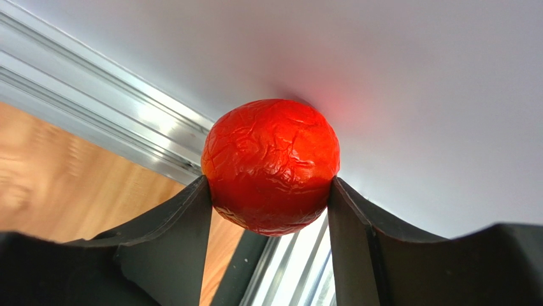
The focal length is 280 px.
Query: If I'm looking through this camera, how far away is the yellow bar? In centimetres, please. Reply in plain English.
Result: I can't answer that: there isn't a yellow bar in the photo.
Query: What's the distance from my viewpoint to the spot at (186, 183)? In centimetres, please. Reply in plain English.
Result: The spot at (186, 183) sits about 24.9cm away.
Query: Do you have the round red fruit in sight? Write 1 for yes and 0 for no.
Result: 1
